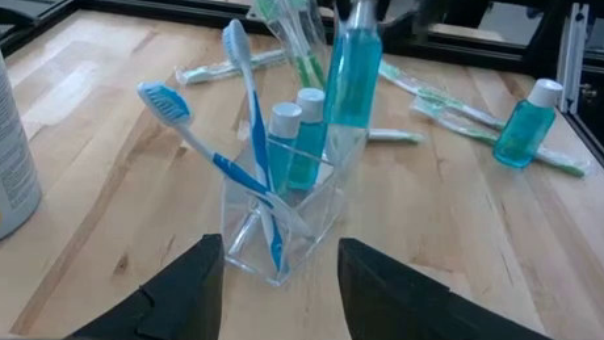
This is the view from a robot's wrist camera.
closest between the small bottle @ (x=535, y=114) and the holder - the holder
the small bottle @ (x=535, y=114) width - 35 millimetres
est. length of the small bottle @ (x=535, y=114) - 91 millimetres
